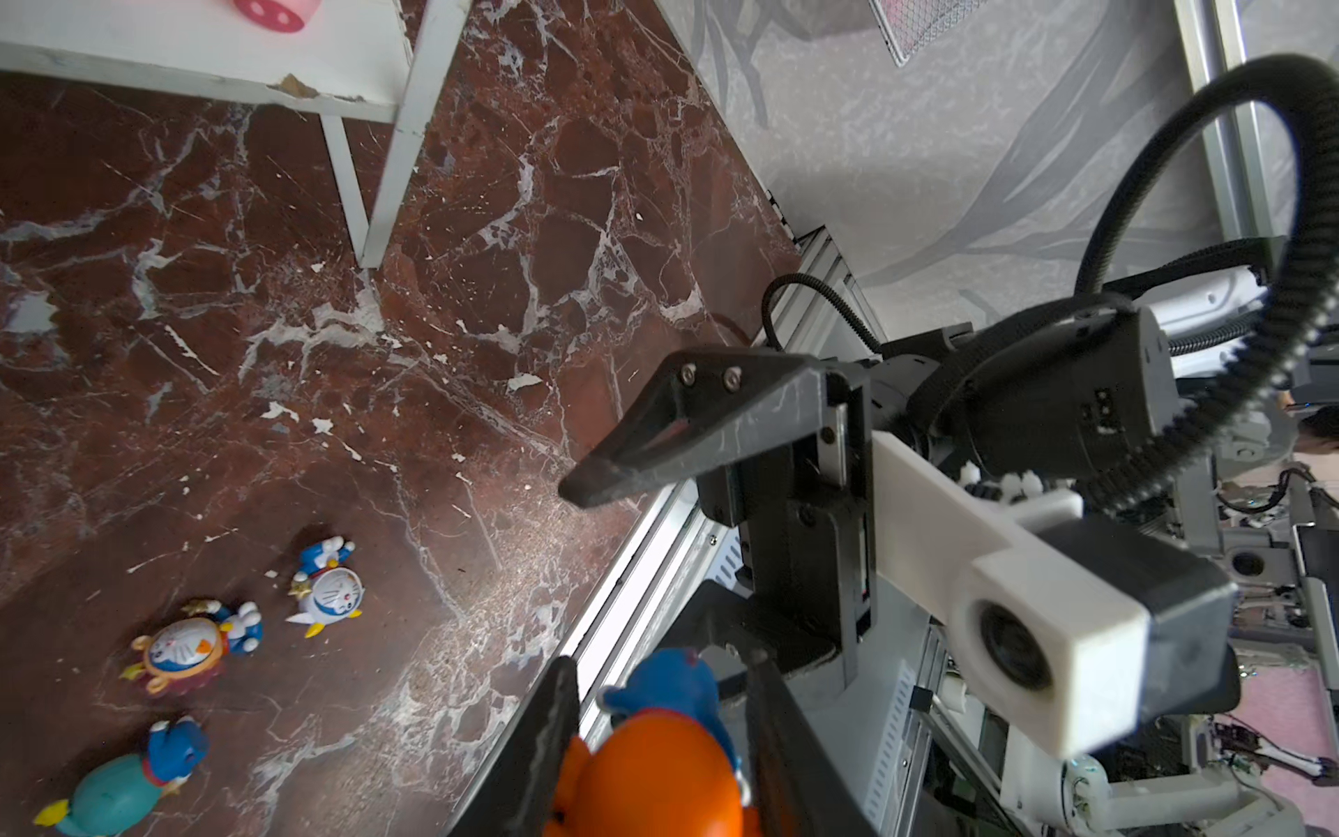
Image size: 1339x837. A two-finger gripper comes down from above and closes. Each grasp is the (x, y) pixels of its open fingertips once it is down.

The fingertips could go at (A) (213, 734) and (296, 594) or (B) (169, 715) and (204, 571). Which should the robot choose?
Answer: B

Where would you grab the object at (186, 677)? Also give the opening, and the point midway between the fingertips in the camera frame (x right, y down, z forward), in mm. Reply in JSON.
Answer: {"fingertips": [[192, 701], [211, 580]], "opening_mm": 56, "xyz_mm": [-243, 109, 244]}

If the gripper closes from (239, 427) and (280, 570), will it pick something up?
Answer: No

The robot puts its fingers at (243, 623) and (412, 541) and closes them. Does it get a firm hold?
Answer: No

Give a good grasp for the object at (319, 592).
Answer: [[268, 594], [377, 568]]

